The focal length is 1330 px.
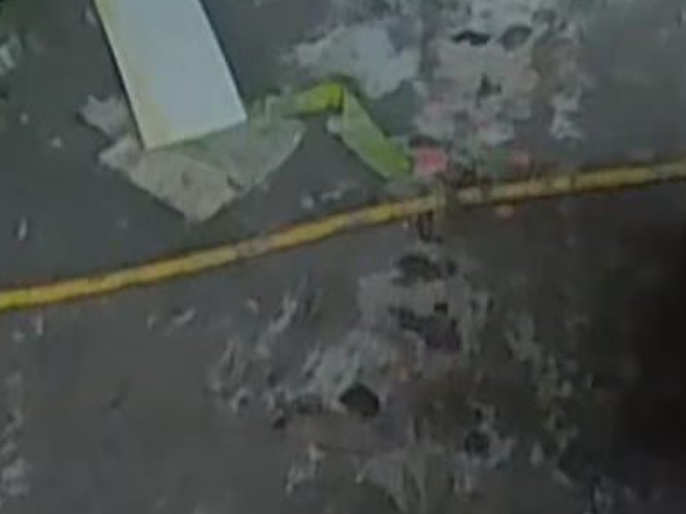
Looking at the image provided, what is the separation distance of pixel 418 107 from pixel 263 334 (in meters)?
0.189

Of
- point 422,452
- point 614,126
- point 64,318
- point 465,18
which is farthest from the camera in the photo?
point 465,18

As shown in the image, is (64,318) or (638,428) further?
(64,318)

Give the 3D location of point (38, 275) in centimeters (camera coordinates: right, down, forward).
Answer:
(-16.4, 1.0, 73.3)

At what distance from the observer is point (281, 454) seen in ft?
2.083

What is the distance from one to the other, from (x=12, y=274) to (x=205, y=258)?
10.6cm

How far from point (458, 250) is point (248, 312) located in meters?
0.116

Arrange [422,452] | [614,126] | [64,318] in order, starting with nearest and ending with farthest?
[422,452], [64,318], [614,126]

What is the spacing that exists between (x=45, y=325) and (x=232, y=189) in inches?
5.22

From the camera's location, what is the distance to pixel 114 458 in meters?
0.642

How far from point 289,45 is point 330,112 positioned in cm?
6.2

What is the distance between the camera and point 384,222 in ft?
2.388

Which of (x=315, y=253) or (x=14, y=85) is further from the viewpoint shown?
(x=14, y=85)

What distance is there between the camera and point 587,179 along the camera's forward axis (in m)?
0.742

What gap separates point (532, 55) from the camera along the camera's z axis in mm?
827

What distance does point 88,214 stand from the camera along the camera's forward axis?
0.761 meters

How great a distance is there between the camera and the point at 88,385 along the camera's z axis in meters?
0.662

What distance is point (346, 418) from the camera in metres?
0.646

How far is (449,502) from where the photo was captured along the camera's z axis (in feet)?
2.004

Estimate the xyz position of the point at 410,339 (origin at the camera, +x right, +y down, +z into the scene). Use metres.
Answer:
(0.034, 0.042, 0.674)

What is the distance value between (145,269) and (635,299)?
257 millimetres

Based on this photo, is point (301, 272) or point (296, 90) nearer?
point (301, 272)

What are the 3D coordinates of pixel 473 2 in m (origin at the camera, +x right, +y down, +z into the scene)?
(0.086, -0.167, 0.868)
